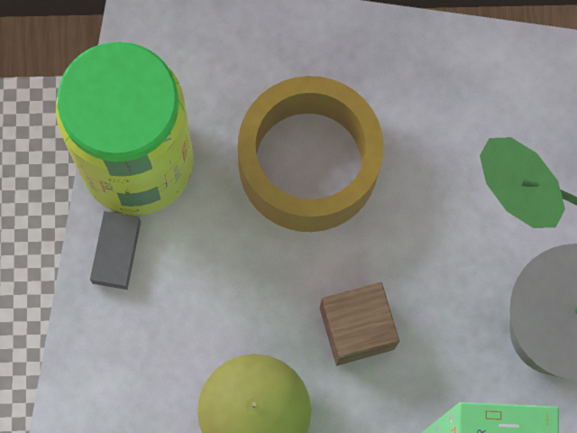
What depth does the camera see the spot at x=65, y=121 at? Report lengths in millimetres. Answer in JSON. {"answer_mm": 892}
camera to the jar @ x=125, y=127 distance pls
Report lengths in millimetres. Answer in JSON. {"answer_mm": 892}
So is the block @ x=359, y=323 further from the camera than 500 mm, would you say? Answer in JSON. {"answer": true}
I'm checking: the spot at x=196, y=250 further than 2100 mm from the camera? Answer in JSON. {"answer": false}
Any idea how far the jar @ x=125, y=127 is from the block @ x=359, y=323? Report lengths in millimetres. Answer in JSON. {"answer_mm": 211}
Using depth, how far is the spot at x=305, y=267 from the spot at x=138, y=72? Report lengths in millimetres. Answer in JSON. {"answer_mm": 206}
Depth to the spot at x=178, y=379, please. Report lengths in millimetres. Answer in JSON. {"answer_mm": 1006}
